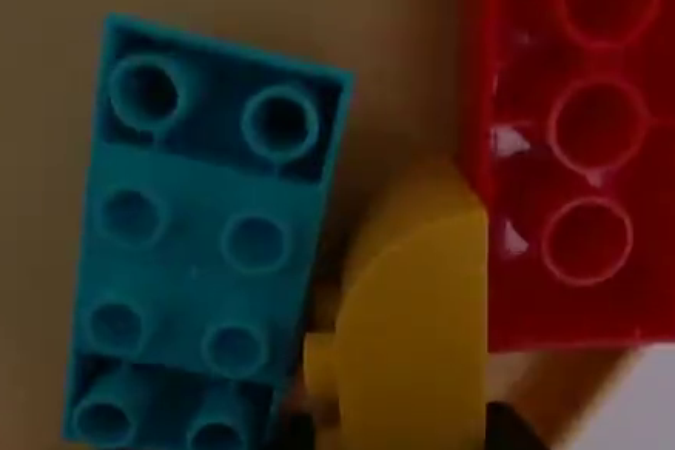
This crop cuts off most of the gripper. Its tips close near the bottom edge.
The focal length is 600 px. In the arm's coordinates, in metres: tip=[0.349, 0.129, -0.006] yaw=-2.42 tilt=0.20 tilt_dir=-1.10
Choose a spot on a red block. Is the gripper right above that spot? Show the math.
Red block: at (603, 108)
Where the gripper would land: (403, 439)
Offset right in the image ≈ 0.027 m
Offset up in the image ≈ 0.052 m
Image right, in the arm's axes = (cos(yaw), sin(yaw)) = (cos(-2.42), sin(-2.42)) = (-0.751, -0.661)
Image up, in the arm's axes = (-sin(yaw), cos(yaw)) = (0.661, -0.751)
Move = offset right · image right + offset up · image up = 0.027 · (-0.751, -0.661) + 0.052 · (0.661, -0.751) = (0.014, -0.057) m
New position = tip + move = (0.349, 0.129) + (0.014, -0.057) = (0.363, 0.072) m
Length of the move = √(0.014² + (-0.057)²) = 0.059 m
Lined up (within 0.02 m)? 0.059 ≥ 0.02, so no
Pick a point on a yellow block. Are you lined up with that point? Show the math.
Yellow block: at (418, 369)
Where the gripper would land: (403, 439)
Offset right in the image ≈ 0.002 m
Offset up in the image ≈ 0.020 m
Image right, in the arm's axes = (cos(yaw), sin(yaw)) = (cos(-2.42), sin(-2.42)) = (-0.751, -0.661)
Image up, in the arm's axes = (-sin(yaw), cos(yaw)) = (0.661, -0.751)
Move = offset right · image right + offset up · image up = 0.002 · (-0.751, -0.661) + 0.020 · (0.661, -0.751) = (0.012, -0.016) m
New position = tip + move = (0.349, 0.129) + (0.012, -0.016) = (0.361, 0.113) m
Length of the move = √(0.012² + (-0.016)²) = 0.02000 m
Lined up (within 0.02 m)? 0.02000 ≥ 0.02, so no
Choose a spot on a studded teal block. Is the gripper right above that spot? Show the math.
Studded teal block: at (202, 231)
Where the gripper would land: (403, 439)
Offset right in the image ≈ -0.027 m
Offset up in the image ≈ 0.036 m
Image right, in the arm's axes = (cos(yaw), sin(yaw)) = (cos(-2.42), sin(-2.42)) = (-0.751, -0.661)
Image up, in the arm's axes = (-sin(yaw), cos(yaw)) = (0.661, -0.751)
Move = offset right · image right + offset up · image up = -0.027 · (-0.751, -0.661) + 0.036 · (0.661, -0.751) = (0.044, -0.009) m
New position = tip + move = (0.349, 0.129) + (0.044, -0.009) = (0.393, 0.120) m
Length of the move = √(0.044² + (-0.009)²) = 0.045 m
Lined up (within 0.02 m)? 0.045 ≥ 0.02, so no
